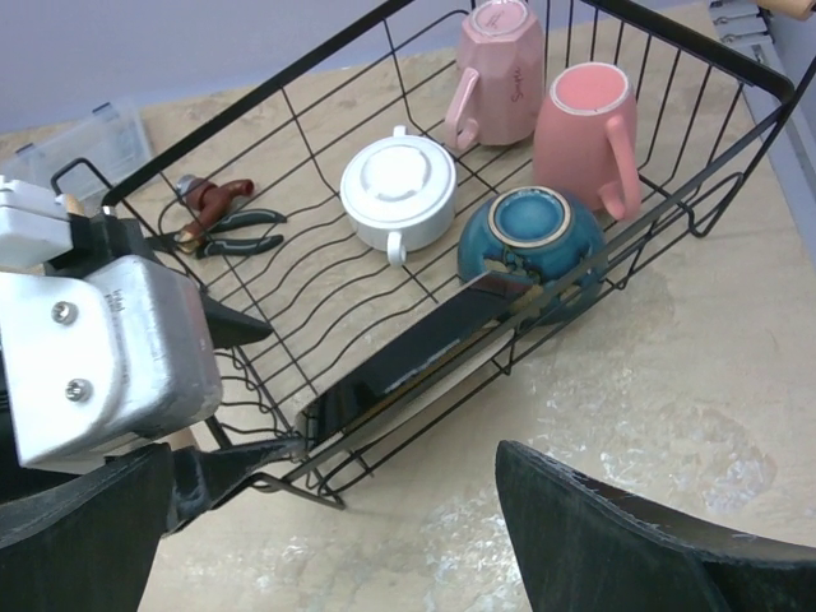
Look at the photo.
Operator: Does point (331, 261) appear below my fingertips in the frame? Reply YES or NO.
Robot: NO
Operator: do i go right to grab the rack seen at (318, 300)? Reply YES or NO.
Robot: NO
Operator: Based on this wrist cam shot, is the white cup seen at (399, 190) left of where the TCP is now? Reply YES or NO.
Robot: NO
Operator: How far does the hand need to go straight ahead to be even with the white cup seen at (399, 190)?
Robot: 0.350 m
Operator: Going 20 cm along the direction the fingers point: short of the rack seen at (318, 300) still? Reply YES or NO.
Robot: YES
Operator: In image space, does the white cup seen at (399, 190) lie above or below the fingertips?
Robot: above
